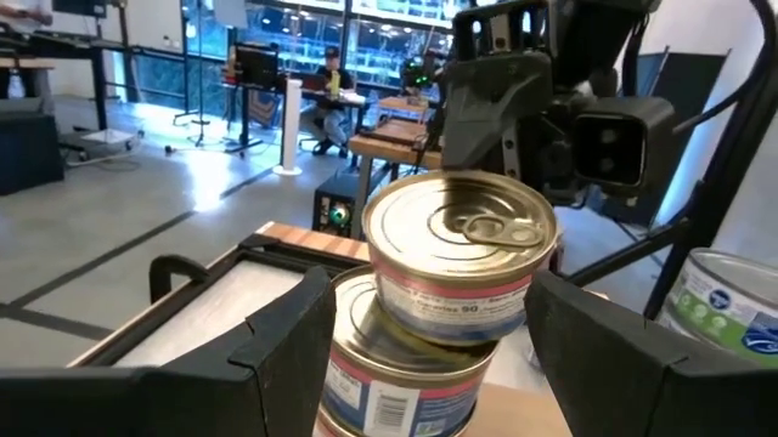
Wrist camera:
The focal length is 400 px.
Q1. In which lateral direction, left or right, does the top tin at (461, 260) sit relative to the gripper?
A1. right

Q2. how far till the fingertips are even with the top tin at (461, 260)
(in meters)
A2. around 0.032 meters

